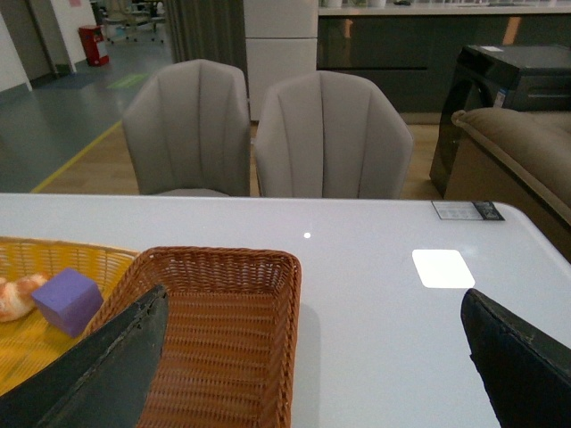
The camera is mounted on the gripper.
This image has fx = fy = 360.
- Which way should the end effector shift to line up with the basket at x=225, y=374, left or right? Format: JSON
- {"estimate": "left"}
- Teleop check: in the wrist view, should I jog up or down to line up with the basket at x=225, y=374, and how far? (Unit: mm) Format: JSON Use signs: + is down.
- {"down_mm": 310}
